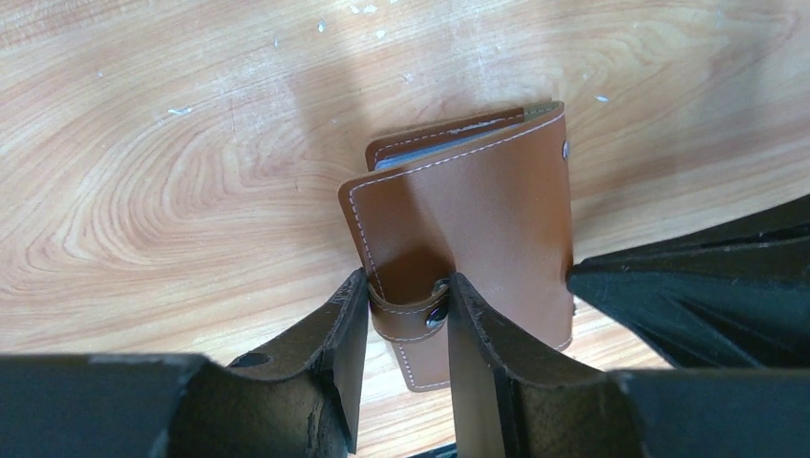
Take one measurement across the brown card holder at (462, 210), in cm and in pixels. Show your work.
Physical size: about 7.8 cm
Edges: (366, 273), (570, 225)
Apparent size = sqrt((570 - 366)^2 + (273 - 225)^2) = 210 px
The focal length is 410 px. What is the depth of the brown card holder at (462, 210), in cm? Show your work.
Distance from the camera = focal length * physical size / apparent size = 410 * 7.8 / 210 = 15.2 cm
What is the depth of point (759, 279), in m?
0.104
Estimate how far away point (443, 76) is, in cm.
13.7
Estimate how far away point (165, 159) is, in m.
0.137
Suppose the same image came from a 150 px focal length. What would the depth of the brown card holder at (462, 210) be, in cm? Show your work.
Distance from the camera = focal length * physical size / apparent size = 150 * 7.8 / 210 = 5.6 cm
